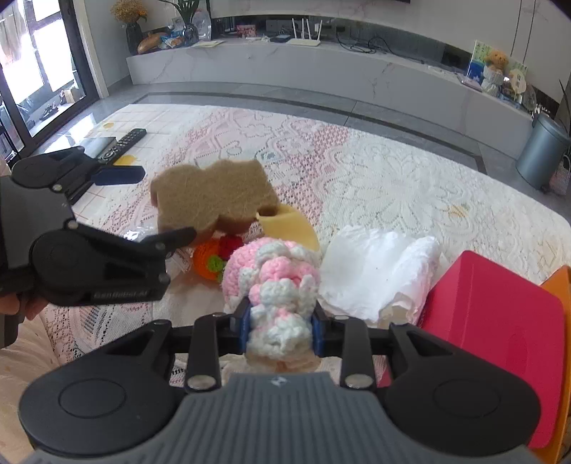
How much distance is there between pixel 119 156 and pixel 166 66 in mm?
1880

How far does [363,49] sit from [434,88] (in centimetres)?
48.8

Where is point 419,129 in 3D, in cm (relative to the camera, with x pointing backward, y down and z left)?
(-128.3, -57.6, -74.2)

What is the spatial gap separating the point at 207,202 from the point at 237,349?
0.539 ft

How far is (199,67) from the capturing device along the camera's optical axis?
165.6 cm

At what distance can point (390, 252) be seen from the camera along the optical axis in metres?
0.26

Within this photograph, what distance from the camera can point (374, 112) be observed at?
4.500 feet

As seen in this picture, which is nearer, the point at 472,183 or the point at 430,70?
the point at 472,183

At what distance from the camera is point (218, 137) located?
445 millimetres

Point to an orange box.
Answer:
[561, 286]

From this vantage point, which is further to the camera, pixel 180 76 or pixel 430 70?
pixel 180 76

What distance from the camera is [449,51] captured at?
3.795 ft

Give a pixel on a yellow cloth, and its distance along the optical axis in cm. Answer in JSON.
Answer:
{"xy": [289, 225], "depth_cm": 26.3}

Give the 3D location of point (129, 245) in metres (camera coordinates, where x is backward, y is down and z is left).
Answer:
(-0.150, 0.008, 0.099)

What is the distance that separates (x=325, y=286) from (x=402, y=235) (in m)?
0.10

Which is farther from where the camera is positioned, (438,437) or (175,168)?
(175,168)

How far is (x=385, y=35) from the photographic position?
1.28 meters

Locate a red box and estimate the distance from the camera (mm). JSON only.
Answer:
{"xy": [500, 304], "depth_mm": 127}

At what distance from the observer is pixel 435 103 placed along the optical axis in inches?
48.98

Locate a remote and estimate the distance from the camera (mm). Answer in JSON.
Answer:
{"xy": [124, 141], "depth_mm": 455}

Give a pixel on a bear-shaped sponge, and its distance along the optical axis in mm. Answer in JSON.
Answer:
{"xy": [214, 200], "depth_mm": 235}

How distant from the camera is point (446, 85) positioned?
1137mm
